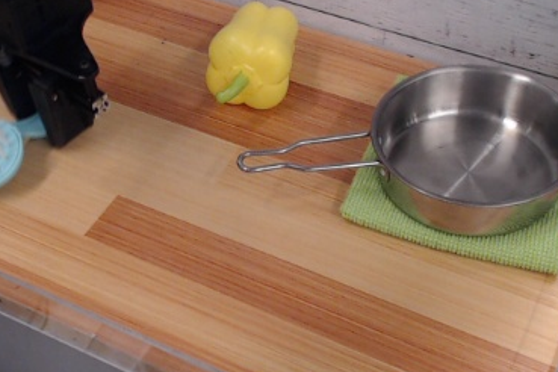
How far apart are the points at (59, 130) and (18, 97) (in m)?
0.042
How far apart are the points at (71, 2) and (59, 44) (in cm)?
2.3
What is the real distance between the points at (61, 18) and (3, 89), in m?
0.061
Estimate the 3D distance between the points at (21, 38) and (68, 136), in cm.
7.0
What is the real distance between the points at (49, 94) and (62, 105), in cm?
1.2
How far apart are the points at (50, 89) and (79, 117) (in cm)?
4.3
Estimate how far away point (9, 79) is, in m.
0.498
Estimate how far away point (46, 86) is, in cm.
46.1
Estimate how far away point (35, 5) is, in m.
0.446
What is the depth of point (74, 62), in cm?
44.9
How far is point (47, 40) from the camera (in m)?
0.462
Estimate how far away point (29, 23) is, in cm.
44.9
